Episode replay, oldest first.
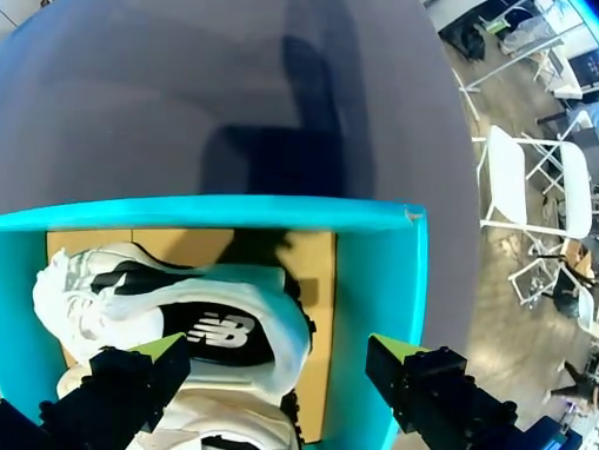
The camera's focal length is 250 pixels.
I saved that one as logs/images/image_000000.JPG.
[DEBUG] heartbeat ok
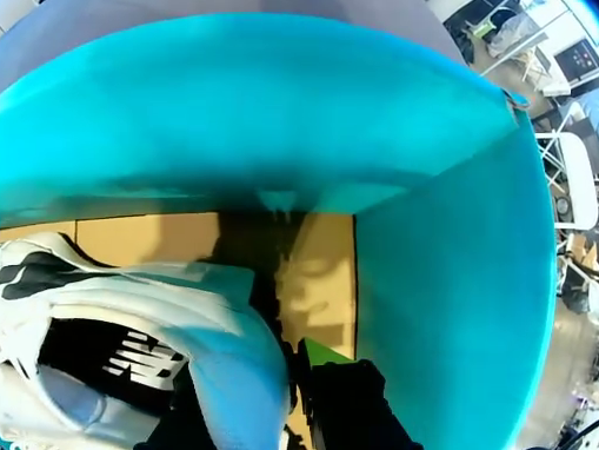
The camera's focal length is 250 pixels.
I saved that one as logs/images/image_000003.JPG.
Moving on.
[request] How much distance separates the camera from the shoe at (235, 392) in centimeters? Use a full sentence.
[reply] Relative to the camera, the shoe at (235, 392) sits at a depth of 6.1 cm.
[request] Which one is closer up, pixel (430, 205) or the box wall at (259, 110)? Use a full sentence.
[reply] Between the box wall at (259, 110) and pixel (430, 205), the nearer to the camera turns out to be the box wall at (259, 110).
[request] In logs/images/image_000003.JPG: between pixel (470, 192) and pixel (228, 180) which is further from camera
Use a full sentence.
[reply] Between pixel (228, 180) and pixel (470, 192), the one that lies farther from the camera is pixel (228, 180).
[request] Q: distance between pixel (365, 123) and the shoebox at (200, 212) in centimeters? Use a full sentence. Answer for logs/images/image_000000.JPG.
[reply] A straight line from pixel (365, 123) to the shoebox at (200, 212) would be 23.7 cm long.
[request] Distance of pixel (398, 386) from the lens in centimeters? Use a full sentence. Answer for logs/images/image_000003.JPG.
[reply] Along the camera's viewing axis, pixel (398, 386) is 10.6 cm out.
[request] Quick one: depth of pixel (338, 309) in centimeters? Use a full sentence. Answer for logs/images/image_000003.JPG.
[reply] From where the picture was taken, pixel (338, 309) is about 16.4 cm away.
